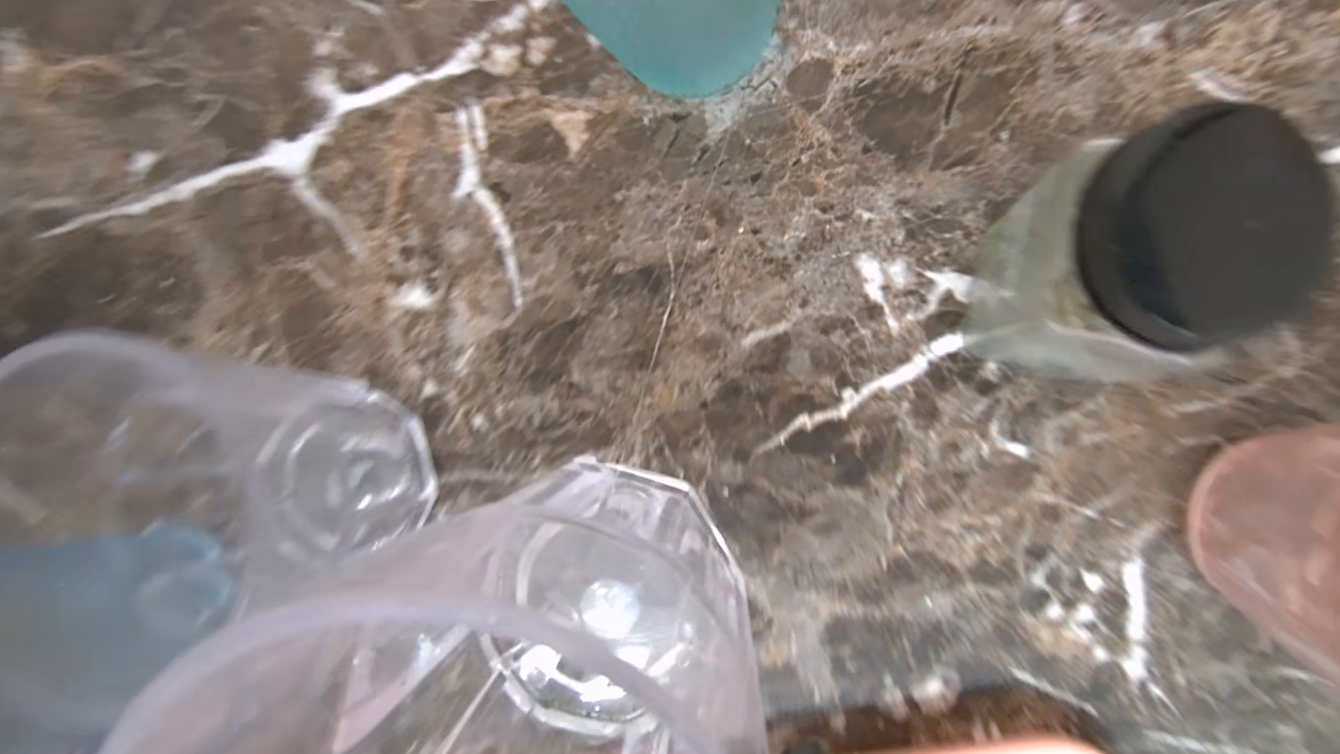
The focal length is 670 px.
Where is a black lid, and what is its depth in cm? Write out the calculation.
Pixel: (1201, 241)
Opposite edges: (1159, 124), (1250, 332)
Size in the image = sqrt((1250 - 1159)**2 + (332 - 124)**2) = 227 px
Actual size ~ 3.9 cm
Depth = focal length * actual size / size in the image = 670 * 3.9 / 227 = 11.5 cm
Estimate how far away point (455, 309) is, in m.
0.24
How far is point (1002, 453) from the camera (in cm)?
22.9
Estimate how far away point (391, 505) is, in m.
0.23
